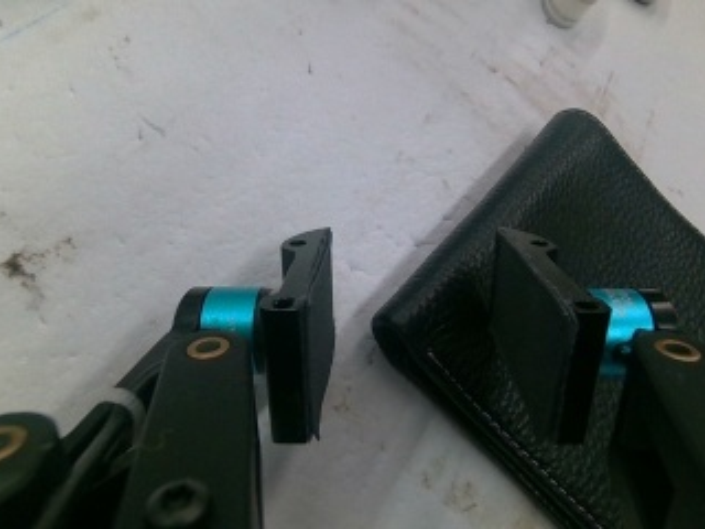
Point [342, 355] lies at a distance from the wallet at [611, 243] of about 8.0 cm.
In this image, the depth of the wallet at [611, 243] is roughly 12.7 cm.
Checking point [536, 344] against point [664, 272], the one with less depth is point [536, 344].
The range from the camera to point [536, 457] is 9.2 cm.
